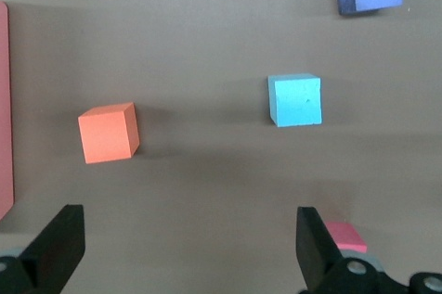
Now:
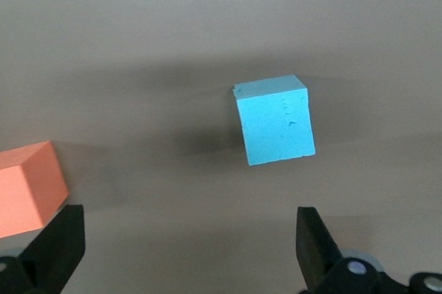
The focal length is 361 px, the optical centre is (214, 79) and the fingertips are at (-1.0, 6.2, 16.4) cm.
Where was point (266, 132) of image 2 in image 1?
[291, 104]
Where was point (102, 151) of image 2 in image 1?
[169, 113]
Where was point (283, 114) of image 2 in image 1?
[303, 93]
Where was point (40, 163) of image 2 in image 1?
[130, 114]
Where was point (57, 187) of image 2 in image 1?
[135, 135]
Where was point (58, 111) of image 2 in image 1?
[142, 81]
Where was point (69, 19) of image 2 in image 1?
[161, 18]
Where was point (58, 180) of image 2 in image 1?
[136, 130]
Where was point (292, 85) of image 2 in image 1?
[309, 76]
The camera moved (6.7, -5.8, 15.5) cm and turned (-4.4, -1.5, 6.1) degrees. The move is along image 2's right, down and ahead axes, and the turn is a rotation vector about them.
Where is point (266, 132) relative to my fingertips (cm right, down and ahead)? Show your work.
Same point in image 1: (291, 104)
Lens distortion: small
Corrected for the turn = (291, 104) rotated by (4.4, 1.5, -6.1) degrees = (302, 67)
Disparity in y = 67 − 132 = -65 px
Pixels from centre = 67 − 79 = -12 px
Depth = (focal length × move down − pixels from centre × move ahead) ÷ disparity = (361 × (-5.8) − (-12) × 15.5) ÷ (-65) = (-2093.8 − (-186)) ÷ (-65) = -1907.8 ÷ (-65) = 29.4 cm
Right of the camera = (x − centre x) × depth ÷ focal length = (266 − 214) × 29.4 ÷ 361 = 4.2 cm
Down from the camera = (y − centre y) × depth ÷ focal length = (132 − 79) × 29.4 ÷ 361 = 4.3 cm
Offset = (right, down, depth) − fingertips = (4.2, 4.3, 29.4) − (-1.0, 6.2, 16.4) = (5.2, -1.9, 13.0) cm
Between the fingers? no
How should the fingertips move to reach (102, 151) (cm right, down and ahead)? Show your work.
Same point in image 1: (169, 113)
Lens distortion: small
Corrected for the turn = (169, 113) rotated by (4.4, 1.5, -6.1) degrees = (181, 89)
Disparity in x = 181 − 102 = 79 px
Pixels from centre = 181 − 214 = -33 px
Depth = (focal length × move right − pixels from centre × move ahead) ÷ disparity = (361 × 6.7 − (-33) × 15.5) ÷ 79 = (2418.7 − (-511.5)) ÷ 79 = 2930.2 ÷ 79 = 37.1 cm
Right of the camera = (x − centre x) × depth ÷ focal length = (102 − 214) × 37.1 ÷ 361 = -11.5 cm
Down from the camera = (y − centre y) × depth ÷ focal length = (151 − 79) × 37.1 ÷ 361 = 7.4 cm
Offset = (right, down, depth) − fingertips = (-11.5, 7.4, 37.1) − (-1.0, 6.2, 16.4) = (-10.5, 1.2, 20.7) cm
Between the fingers? no
